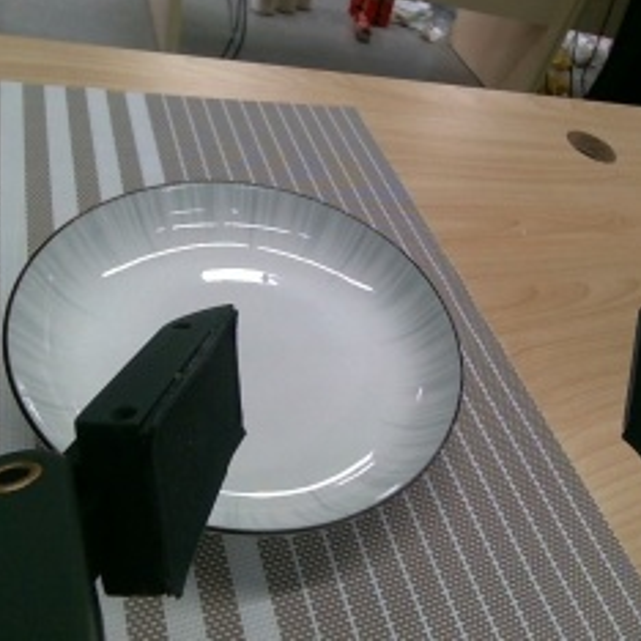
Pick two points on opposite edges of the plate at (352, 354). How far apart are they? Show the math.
Actual size ≈ 17.5 cm
Edge pixels: (41, 249), (437, 450)
Apparent size = √((437 - 41)² + (450 - 249)²) = 444 px
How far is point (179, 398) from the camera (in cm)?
7.3
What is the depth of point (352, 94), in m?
0.463
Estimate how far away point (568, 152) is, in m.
0.511
